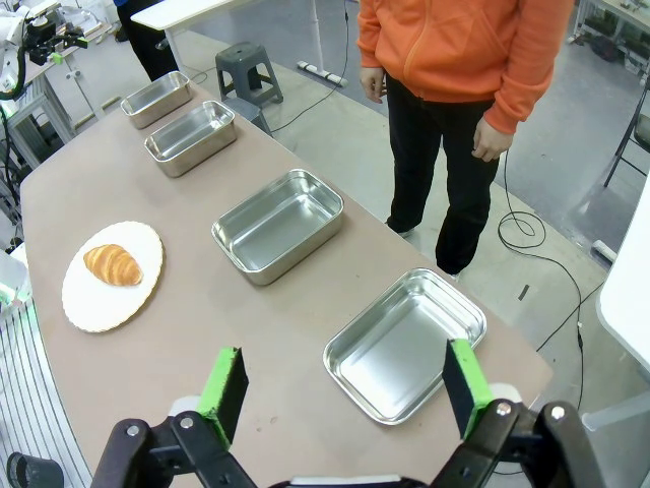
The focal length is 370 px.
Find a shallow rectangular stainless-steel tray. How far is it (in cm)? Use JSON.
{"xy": [384, 360], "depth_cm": 45.2}
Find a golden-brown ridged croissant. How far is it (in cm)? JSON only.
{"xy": [107, 261], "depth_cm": 54.7}
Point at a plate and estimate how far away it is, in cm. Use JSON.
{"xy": [95, 305], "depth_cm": 53.4}
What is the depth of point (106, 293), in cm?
54.8
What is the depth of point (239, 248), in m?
0.578
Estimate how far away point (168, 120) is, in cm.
81.7
